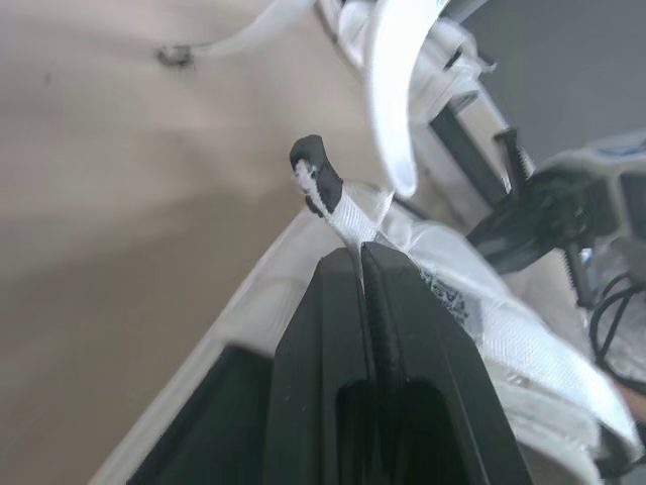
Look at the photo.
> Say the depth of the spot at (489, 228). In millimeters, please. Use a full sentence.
The spot at (489, 228) is at a depth of 225 millimeters.
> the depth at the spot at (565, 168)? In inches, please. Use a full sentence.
Along the camera's viewing axis, the spot at (565, 168) is 9.6 inches out.
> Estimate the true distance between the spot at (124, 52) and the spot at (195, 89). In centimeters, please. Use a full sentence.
The distance separating the spot at (124, 52) and the spot at (195, 89) is roughly 2.9 centimeters.
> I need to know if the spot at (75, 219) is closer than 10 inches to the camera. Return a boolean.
true
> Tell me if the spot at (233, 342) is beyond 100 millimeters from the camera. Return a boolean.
false
